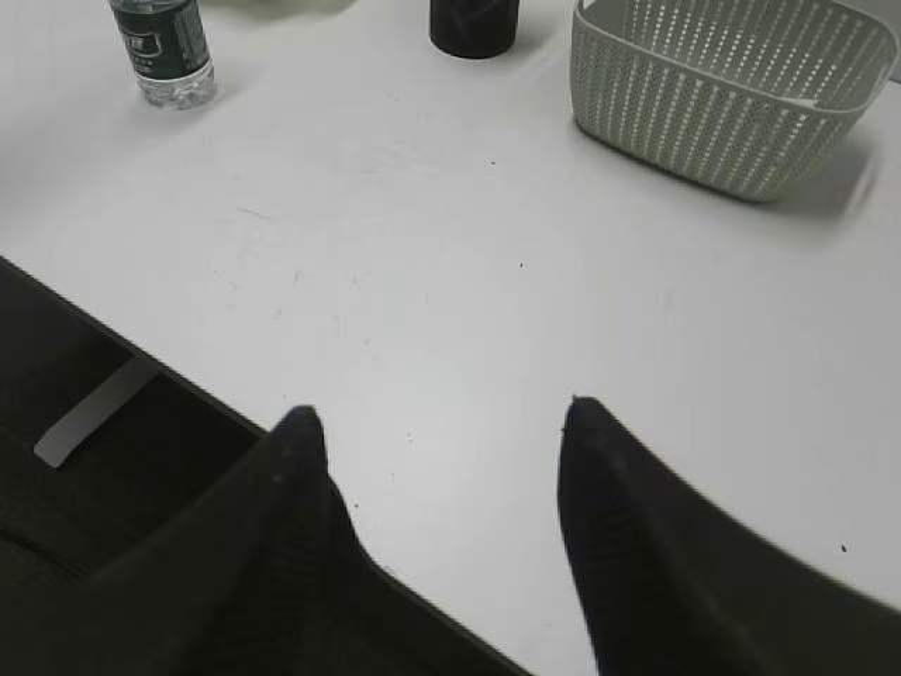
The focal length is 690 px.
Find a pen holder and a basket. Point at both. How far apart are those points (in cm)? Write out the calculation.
Pen holder: pixel (473, 27), depth ≈ 58.1 cm
Basket: pixel (717, 92), depth ≈ 43.4 cm
Offset across the image ≈ 17.9 cm
Depth offset = 58.1 − 43.4 = 14.7 cm
Total distance = √(offset across the image² + depth offset²) = √(17.9² + 14.7²) = 23.2 cm
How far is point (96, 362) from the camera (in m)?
1.30
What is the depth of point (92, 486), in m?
1.15
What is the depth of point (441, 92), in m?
0.56
